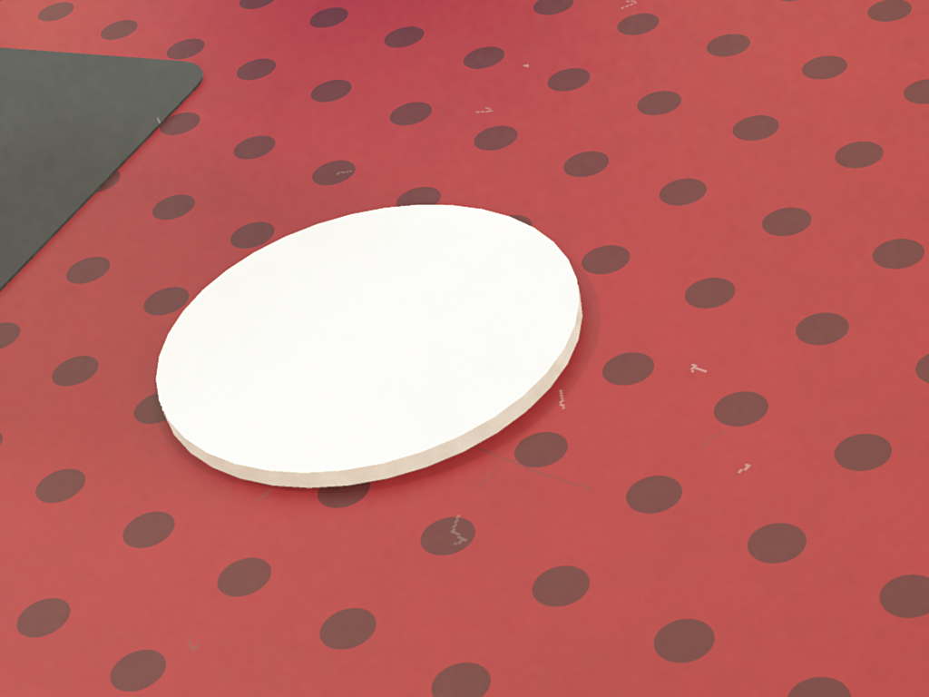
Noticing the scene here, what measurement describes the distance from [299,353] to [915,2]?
0.181 meters

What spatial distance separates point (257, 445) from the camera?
450mm

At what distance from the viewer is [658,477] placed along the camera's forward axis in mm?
423

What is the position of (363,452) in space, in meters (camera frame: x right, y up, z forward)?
(-0.020, -0.020, 0.441)

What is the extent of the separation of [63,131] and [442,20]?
10.2cm

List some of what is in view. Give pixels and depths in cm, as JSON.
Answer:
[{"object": "coaster", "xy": [369, 346], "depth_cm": 46.9}]

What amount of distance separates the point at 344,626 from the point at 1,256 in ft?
0.560

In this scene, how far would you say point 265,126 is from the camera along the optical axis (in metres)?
0.560

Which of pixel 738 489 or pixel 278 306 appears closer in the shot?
pixel 738 489

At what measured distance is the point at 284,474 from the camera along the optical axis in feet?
1.451

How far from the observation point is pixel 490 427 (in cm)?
44.2

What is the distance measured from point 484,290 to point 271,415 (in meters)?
0.054

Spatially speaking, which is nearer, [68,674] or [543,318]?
[68,674]

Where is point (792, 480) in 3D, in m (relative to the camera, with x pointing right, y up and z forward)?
(0.061, -0.024, 0.415)

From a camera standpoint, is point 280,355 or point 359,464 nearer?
point 359,464

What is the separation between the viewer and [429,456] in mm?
439

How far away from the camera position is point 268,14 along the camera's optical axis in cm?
60.8

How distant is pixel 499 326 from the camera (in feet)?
1.526
